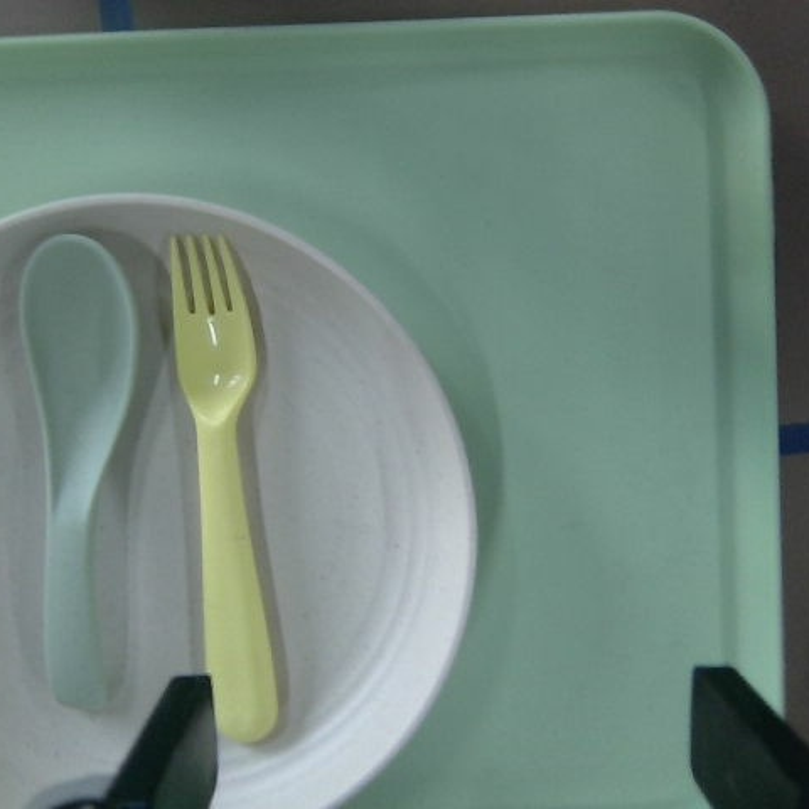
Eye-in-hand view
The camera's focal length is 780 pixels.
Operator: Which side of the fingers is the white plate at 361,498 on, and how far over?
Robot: 2.2 centimeters left
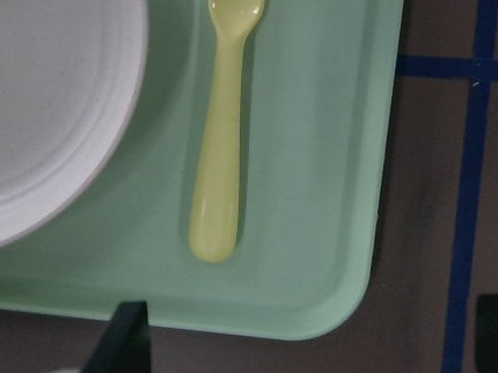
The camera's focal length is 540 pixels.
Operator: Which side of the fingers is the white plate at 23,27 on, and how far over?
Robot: 12.4 centimeters left
